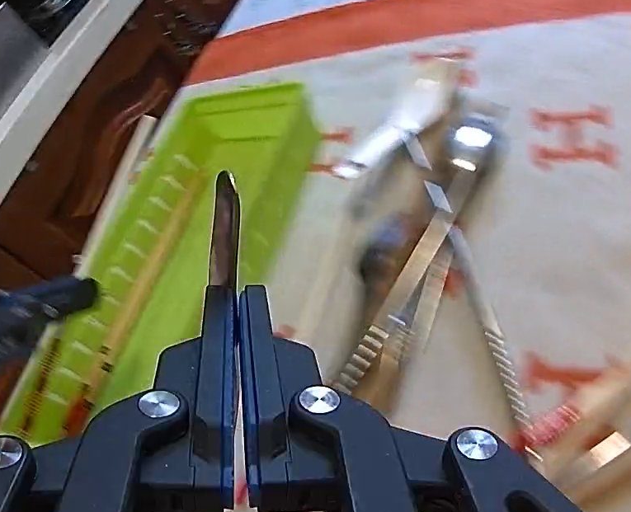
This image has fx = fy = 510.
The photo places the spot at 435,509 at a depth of 0.08 meters.
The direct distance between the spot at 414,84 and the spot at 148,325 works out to 0.25 meters.
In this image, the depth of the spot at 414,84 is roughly 0.33 meters.
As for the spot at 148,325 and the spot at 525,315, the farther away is the spot at 148,325.
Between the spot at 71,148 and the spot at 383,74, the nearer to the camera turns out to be the spot at 383,74.
